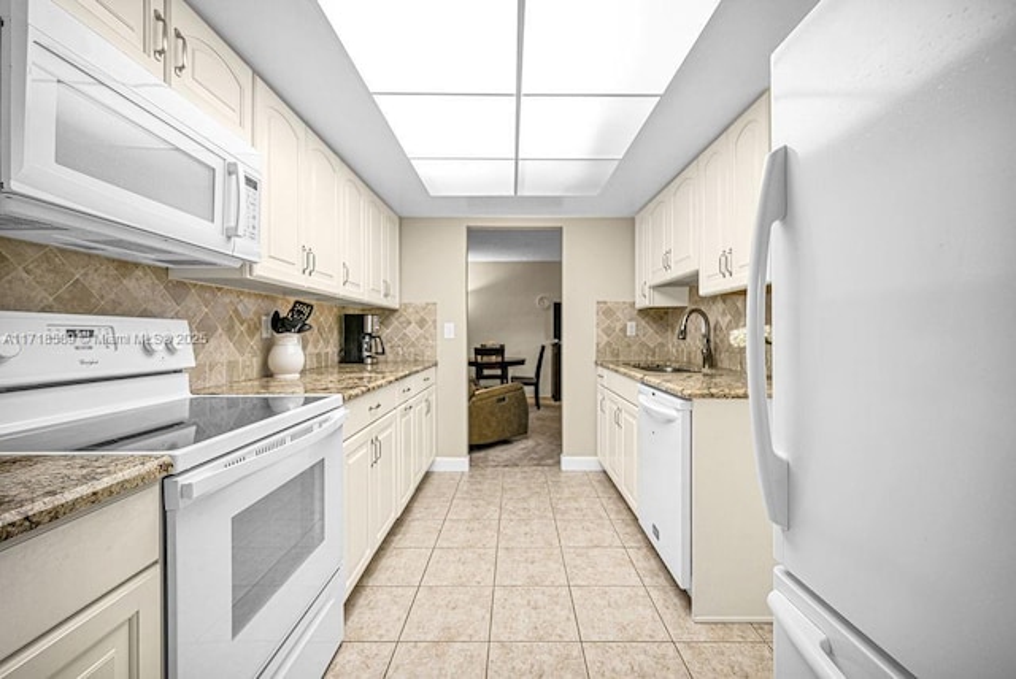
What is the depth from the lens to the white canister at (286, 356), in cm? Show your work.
Edge pixels: (286, 333), (286, 379)
Physical size across the view ≈ 22.4 cm
Apparent size = 379 − 333 = 46 px
Focal length ≈ 490 px
Distance = focal length × physical size / apparent size = 490 × 22.4 / 46 = 238.6 cm
